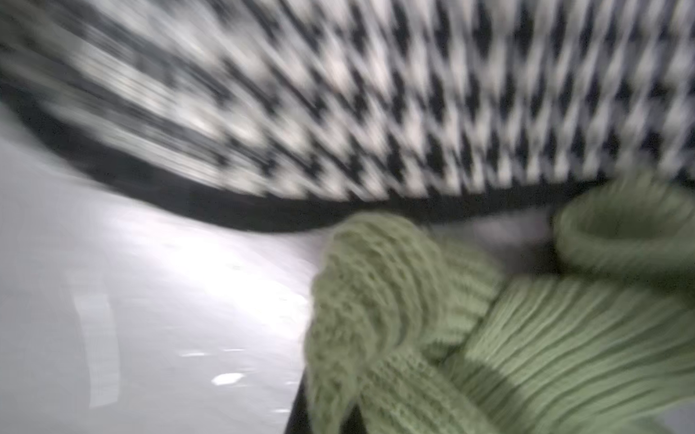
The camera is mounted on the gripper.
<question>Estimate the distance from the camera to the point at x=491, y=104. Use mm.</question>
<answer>117 millimetres</answer>
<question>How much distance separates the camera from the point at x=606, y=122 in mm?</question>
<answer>131 millimetres</answer>
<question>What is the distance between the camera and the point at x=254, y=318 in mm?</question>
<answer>173 millimetres</answer>
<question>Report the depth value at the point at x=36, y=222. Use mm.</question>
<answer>145 millimetres</answer>
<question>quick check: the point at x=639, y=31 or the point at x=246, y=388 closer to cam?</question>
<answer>the point at x=639, y=31</answer>
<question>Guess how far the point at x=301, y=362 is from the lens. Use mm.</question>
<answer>185 millimetres</answer>
